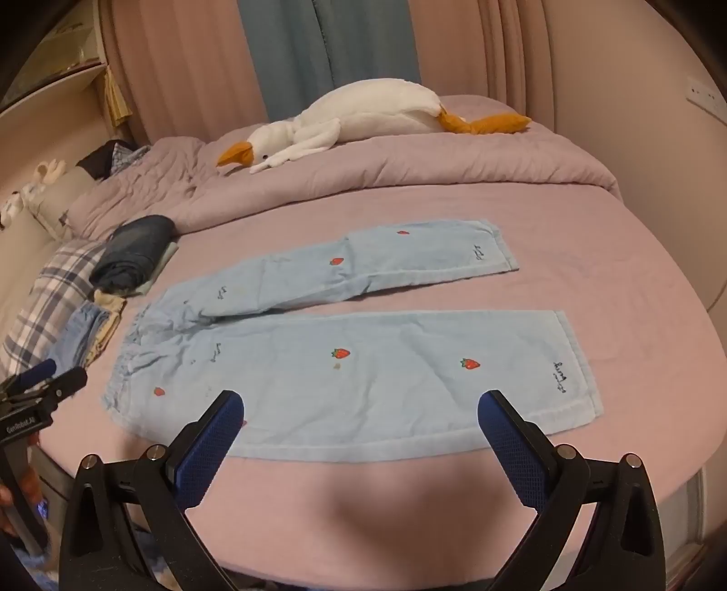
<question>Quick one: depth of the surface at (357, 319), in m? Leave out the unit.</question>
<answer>0.326</answer>
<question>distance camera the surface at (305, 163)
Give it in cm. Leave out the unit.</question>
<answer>57.8</answer>
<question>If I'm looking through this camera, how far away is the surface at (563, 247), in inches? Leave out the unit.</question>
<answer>14.2</answer>
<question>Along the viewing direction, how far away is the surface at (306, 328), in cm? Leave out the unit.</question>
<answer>33.2</answer>
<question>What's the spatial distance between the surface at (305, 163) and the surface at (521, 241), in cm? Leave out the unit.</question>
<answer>49.0</answer>
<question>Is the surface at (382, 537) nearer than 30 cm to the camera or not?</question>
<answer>Yes</answer>
